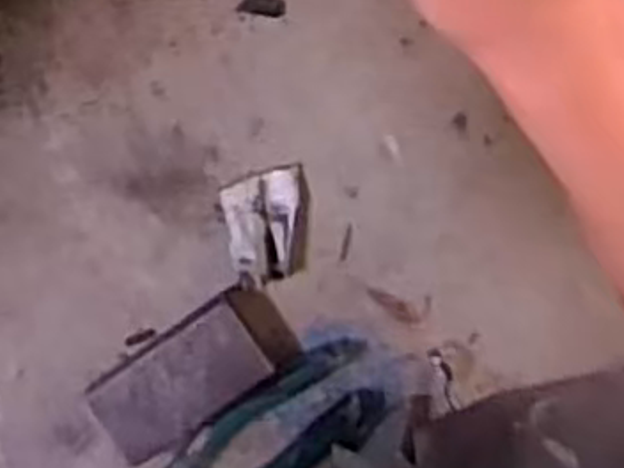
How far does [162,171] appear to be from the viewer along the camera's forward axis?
2.337 ft

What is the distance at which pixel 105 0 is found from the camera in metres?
0.700

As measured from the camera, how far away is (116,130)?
2.324ft

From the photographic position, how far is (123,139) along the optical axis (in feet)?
2.325

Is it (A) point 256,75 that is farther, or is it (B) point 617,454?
(A) point 256,75

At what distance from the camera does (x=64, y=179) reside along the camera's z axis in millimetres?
707

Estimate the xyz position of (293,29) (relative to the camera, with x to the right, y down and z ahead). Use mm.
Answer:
(-11, -123, 702)

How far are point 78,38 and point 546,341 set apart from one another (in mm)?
338

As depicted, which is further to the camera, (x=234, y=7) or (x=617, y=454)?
(x=234, y=7)

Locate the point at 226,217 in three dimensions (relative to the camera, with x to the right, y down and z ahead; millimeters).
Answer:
(-52, -10, 711)

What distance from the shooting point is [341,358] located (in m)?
0.720

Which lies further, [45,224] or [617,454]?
[45,224]

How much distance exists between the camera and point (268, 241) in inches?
28.05

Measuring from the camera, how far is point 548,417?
347 millimetres

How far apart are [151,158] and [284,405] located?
0.170m

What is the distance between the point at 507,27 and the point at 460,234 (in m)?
0.402

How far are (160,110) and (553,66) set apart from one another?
401 mm

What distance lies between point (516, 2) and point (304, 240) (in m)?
0.406

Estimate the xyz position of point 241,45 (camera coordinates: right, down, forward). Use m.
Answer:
(-0.042, -0.113, 0.701)

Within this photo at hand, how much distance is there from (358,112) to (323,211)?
0.064m

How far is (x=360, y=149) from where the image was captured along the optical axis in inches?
28.16
